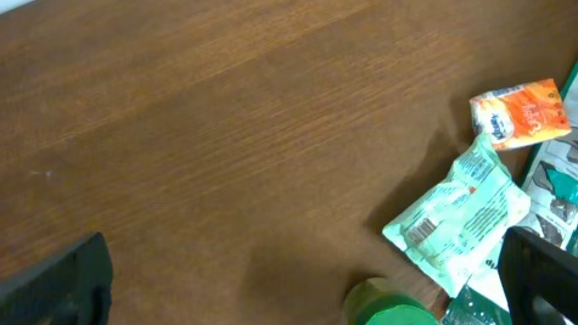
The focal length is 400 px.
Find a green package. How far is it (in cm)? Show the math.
Position in the image: (448, 229)
Endpoints: (416, 265), (508, 173)
Size in the image = sqrt((508 - 416)^2 + (265 - 173)^2) = 130 px
True size ≈ 11.2 cm
Depth = focal length * true size / size in the image = 400 * 11.2 / 130 = 34.5 cm
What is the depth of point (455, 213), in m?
0.34
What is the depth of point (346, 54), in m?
0.40
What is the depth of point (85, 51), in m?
0.39
